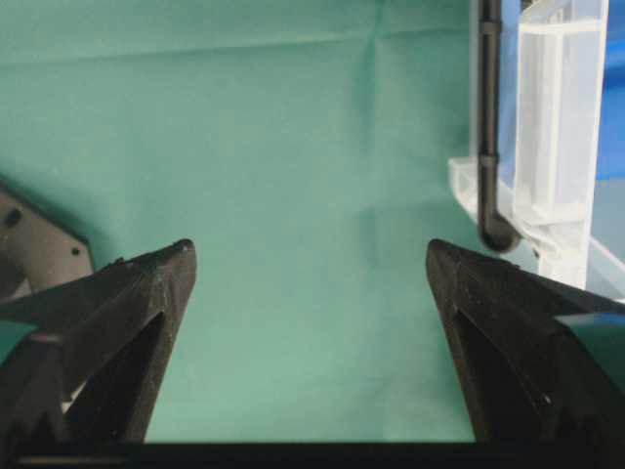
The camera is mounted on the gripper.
Q1. Give me the depth of the case at (552, 128). Answer in a sentence.
A1. The distance from the camera to the case at (552, 128) comes out to 0.223 meters.

Q2. Which lies at the greater depth: the point at (478, 312) or the point at (249, 139)? Answer in a sentence.
A2. Of the pair the point at (478, 312) and the point at (249, 139), the one farther out is the point at (249, 139).

Q3. farther from camera: the point at (56, 420) or the point at (90, 94)? Answer in a sentence.
A3. Seen from the camera, of the point at (56, 420) and the point at (90, 94) the further one is the point at (90, 94).

Q4. how far between the case at (552, 128) and the point at (90, 94)
Answer in a sentence.
A4. Between the case at (552, 128) and the point at (90, 94), the distance is 0.258 meters.

